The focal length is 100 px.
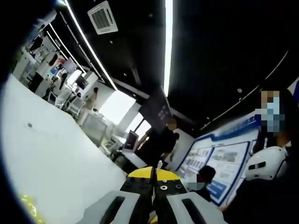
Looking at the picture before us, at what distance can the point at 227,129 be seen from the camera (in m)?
2.096

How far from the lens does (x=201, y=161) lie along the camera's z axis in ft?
8.405

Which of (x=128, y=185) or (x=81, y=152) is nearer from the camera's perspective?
(x=128, y=185)

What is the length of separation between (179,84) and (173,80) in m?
0.207

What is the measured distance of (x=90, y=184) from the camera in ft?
1.063

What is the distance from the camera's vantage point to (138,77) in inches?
135.09

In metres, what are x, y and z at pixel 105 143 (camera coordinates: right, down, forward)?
(-1.204, 0.534, 2.177)

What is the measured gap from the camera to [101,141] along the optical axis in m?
1.461

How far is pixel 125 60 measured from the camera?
276.0 centimetres

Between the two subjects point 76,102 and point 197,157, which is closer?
point 76,102

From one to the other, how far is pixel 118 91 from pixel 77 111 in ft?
11.533

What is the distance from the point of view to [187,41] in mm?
1309

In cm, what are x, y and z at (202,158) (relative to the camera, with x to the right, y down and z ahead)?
(146.4, 111.8, 266.2)

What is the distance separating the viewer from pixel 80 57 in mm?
3675

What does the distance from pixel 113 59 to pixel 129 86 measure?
5.680ft

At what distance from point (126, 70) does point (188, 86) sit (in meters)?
2.419

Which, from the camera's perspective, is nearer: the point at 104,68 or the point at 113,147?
the point at 113,147
